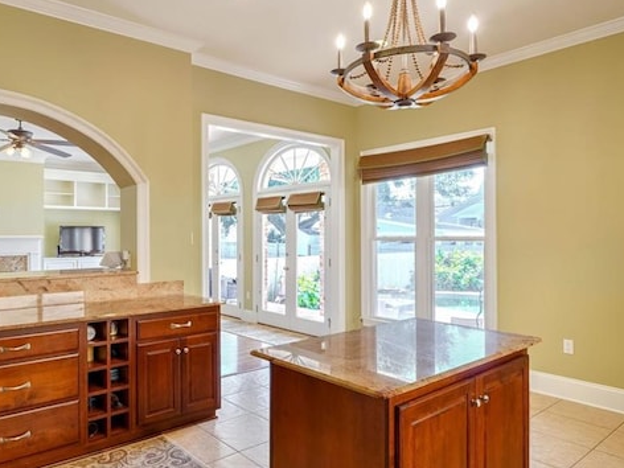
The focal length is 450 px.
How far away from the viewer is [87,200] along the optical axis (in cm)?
896

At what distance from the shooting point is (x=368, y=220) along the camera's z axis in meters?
5.70

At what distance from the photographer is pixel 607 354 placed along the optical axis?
3.91 m

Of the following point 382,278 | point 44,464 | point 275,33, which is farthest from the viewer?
point 382,278

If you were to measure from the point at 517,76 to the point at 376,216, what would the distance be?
210 cm

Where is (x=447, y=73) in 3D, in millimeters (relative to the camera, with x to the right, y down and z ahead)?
(1386, -1665, 4834)

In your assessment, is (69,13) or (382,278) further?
(382,278)

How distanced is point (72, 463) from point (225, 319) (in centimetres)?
496

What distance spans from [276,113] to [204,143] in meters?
1.05

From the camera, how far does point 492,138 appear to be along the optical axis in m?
4.55

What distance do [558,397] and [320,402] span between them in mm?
3263

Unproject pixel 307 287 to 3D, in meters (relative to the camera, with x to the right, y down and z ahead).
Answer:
(-0.09, 0.80, 6.62)

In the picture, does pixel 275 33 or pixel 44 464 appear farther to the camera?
pixel 275 33

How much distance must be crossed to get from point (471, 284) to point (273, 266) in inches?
128

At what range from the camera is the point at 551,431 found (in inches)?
135

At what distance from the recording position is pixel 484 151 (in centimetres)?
453

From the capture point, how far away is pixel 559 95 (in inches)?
164

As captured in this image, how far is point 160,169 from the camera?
3707 millimetres

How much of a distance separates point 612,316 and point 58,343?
4210 millimetres

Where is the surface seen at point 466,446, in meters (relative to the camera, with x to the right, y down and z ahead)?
(0.63, 0.88, 1.91)

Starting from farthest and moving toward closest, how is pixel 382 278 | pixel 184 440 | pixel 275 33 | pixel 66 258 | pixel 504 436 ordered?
1. pixel 66 258
2. pixel 382 278
3. pixel 275 33
4. pixel 184 440
5. pixel 504 436

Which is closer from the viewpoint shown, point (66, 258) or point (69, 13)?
point (69, 13)

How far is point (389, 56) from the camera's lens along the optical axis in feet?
6.48
